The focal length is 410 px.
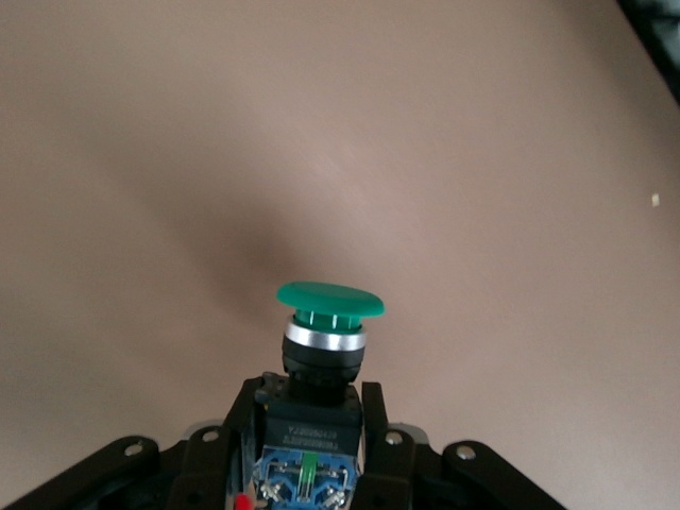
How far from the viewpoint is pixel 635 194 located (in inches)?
13.35

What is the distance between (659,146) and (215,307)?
1.253 ft

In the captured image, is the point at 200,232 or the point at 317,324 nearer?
the point at 317,324

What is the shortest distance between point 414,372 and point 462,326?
5.6 centimetres

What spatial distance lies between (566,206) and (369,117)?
0.583ft

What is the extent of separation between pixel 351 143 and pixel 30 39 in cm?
22.9

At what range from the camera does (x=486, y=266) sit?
1.104 ft

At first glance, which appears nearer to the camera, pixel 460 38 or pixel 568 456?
pixel 460 38

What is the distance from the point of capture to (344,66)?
299 millimetres

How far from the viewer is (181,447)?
0.122 m

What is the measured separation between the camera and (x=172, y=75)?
0.948 feet

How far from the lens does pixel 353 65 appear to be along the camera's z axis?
300 mm

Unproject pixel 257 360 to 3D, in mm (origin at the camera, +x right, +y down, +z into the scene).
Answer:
(-68, 84, 331)

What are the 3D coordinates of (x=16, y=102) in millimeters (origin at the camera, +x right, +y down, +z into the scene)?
(-225, -107, 282)

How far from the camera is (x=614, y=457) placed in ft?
1.253

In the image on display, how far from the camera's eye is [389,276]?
330 millimetres

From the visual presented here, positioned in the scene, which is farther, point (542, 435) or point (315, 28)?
point (542, 435)

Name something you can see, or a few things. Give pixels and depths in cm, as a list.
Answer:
- green-capped button (330, 303): 14.1 cm
